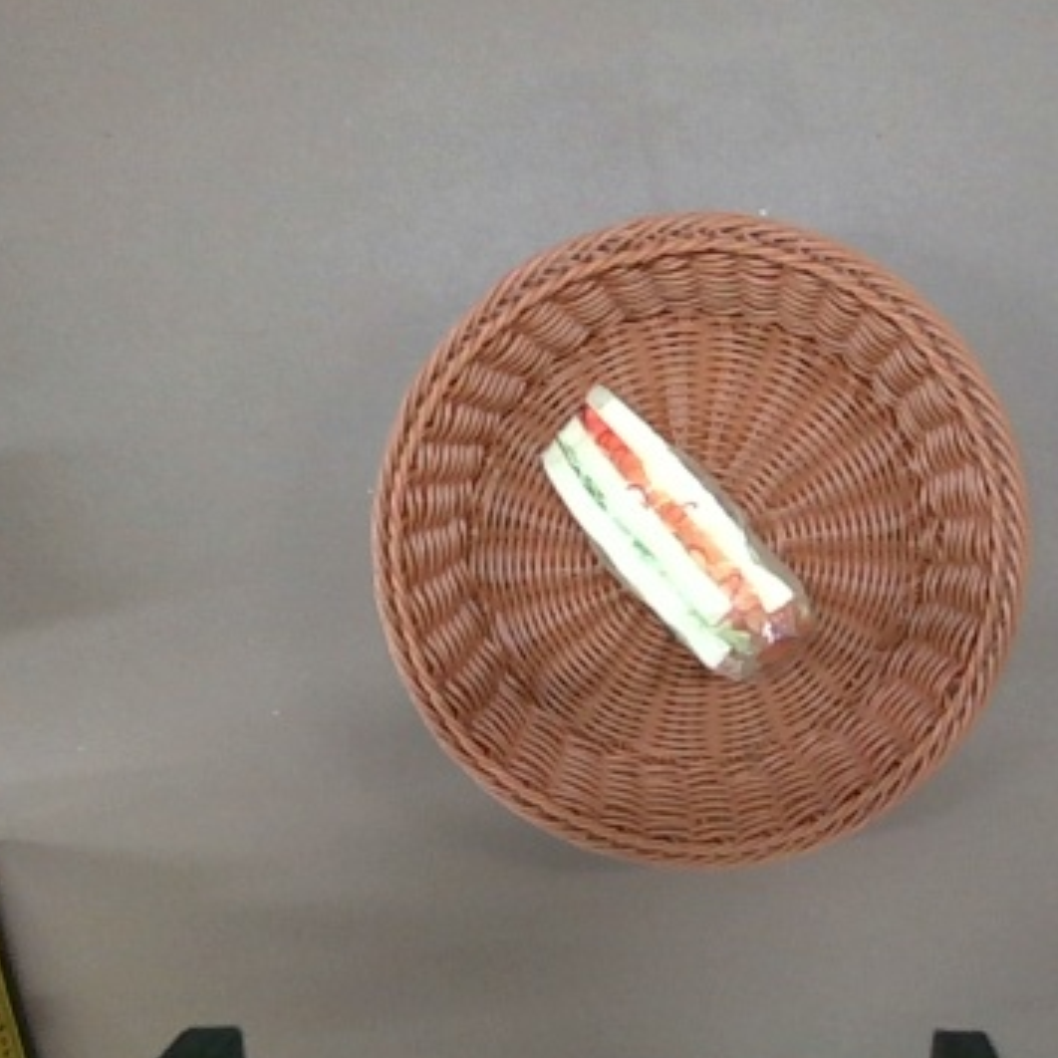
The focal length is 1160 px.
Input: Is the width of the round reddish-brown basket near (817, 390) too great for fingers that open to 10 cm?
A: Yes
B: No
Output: A
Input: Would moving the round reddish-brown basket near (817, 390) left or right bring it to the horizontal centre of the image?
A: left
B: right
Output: A
